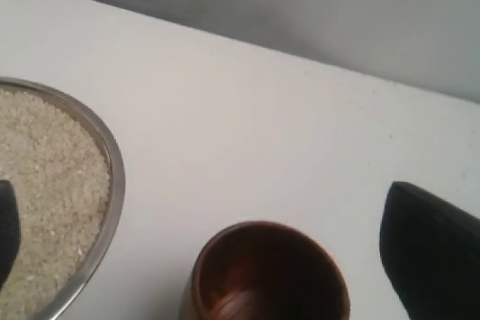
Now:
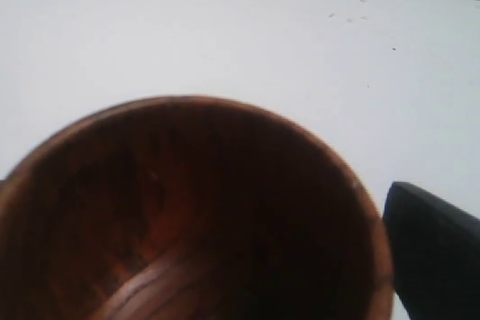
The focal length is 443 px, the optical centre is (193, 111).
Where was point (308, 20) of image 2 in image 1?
[333, 105]
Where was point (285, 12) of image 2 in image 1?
[317, 97]
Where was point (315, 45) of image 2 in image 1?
[336, 128]
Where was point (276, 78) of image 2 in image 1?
[307, 153]
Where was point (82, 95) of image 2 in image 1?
[181, 154]
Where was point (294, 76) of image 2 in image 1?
[319, 152]
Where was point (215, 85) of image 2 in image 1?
[267, 154]
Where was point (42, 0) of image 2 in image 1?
[146, 71]
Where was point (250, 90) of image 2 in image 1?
[290, 160]
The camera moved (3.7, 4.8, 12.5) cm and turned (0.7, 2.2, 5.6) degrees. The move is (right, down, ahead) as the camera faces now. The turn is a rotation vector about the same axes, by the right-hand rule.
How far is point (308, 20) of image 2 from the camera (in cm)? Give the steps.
Match in image 1: (333, 105)
Lens distortion: small
Corrected for the turn = (333, 105) rotated by (-0.7, -2.2, -5.6) degrees = (314, 98)
Shift in y = 98 − 20 = 78 px
Pixels from centre = 98 − 111 = -13 px
Depth = (focal length × move down − pixels from centre × move ahead) / shift = (443 × 4.8 − (-13) × 12.5) / 78 = (2126.4 − (-162.5)) / 78 = 2288.9 / 78 = 29.3 cm
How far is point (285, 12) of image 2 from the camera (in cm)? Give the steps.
Match in image 1: (317, 97)
Lens distortion: small
Corrected for the turn = (317, 97) rotated by (-0.7, -2.2, -5.6) degrees = (297, 91)
Shift in y = 91 − 12 = 79 px
Pixels from centre = 91 − 111 = -20 px
Depth = (focal length × move down − pixels from centre × move ahead) / shift = (443 × 4.8 − (-20) × 12.5) / 79 = (2126.4 − (-250)) / 79 = 2376.4 / 79 = 30.1 cm
